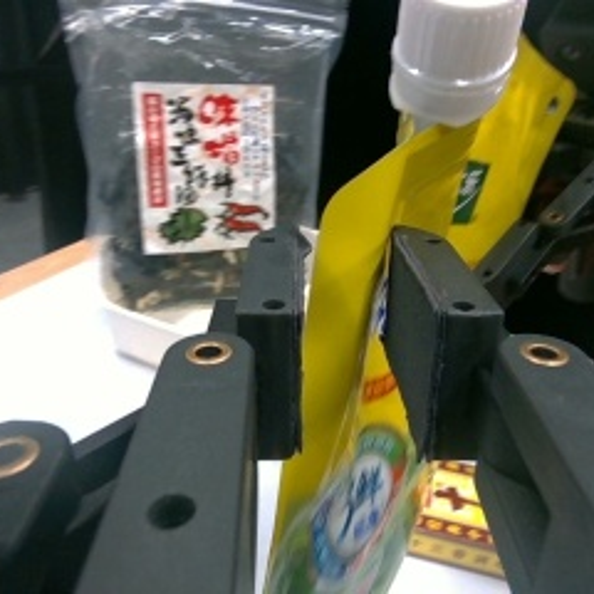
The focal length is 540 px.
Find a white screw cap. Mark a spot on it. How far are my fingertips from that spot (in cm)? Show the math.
Where the fingertips would meet: at (332, 274), depth ~ 10.8 cm
White screw cap: at (454, 55), depth ~ 10.1 cm
Ahead = object depth - fingertip depth = 10.1 - 10.8 = -0.7 cm
Right of the fingertips ~ 2.3 cm
Down from the fingertips ~ -4.1 cm
Total distance = sqrt(ahead**2 + right**2 + down**2) = sqrt((-0.7)**2 + 2.3**2 + (-4.1)**2) = 4.8 cm
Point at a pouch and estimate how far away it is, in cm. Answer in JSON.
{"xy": [367, 409], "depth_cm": 13.7}
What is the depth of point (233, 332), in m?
0.092
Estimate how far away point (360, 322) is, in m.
0.110
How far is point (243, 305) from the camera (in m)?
0.086
